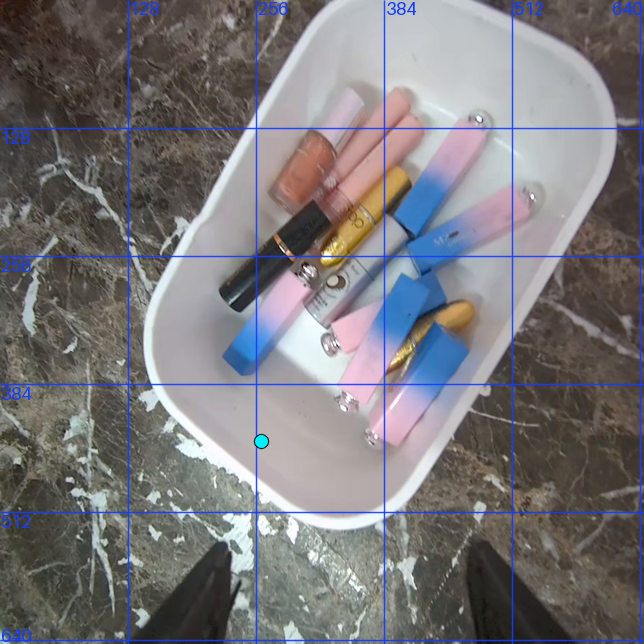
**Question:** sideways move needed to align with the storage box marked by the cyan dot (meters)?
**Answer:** left by 0.050 meters

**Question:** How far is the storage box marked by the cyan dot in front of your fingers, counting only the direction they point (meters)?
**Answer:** around 0.094 meters

